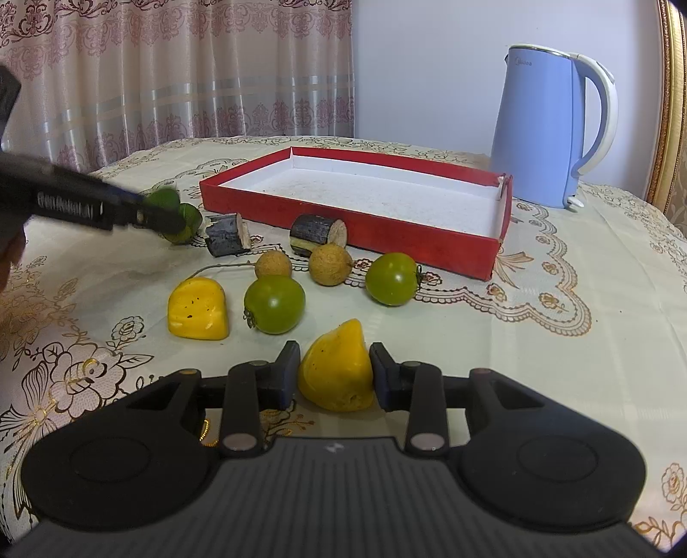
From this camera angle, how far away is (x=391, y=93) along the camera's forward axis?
1167mm

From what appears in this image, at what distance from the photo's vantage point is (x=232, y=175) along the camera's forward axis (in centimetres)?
37.5

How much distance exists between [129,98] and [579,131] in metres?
1.167

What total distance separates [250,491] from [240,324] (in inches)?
6.13

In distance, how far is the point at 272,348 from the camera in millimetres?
175

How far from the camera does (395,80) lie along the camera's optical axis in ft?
3.685

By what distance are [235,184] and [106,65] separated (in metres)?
0.844

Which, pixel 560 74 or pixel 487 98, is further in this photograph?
pixel 487 98

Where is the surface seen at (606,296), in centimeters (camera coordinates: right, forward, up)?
(23.7, 20.4, -2.0)

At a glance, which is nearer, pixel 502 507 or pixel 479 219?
pixel 502 507

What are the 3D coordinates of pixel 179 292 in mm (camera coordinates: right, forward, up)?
(-96, 182, -12)

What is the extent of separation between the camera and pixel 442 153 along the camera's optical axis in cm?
58.2

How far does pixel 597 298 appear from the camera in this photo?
203 millimetres

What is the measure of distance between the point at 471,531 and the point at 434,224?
0.960ft

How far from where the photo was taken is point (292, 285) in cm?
18.4

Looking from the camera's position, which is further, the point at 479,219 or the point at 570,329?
the point at 479,219

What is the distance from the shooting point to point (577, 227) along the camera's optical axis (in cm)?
31.7

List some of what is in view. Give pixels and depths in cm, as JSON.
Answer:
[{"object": "embroidered cloth", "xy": [558, 344], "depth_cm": 16.9}, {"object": "blue electric kettle", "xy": [545, 129], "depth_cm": 32.9}]
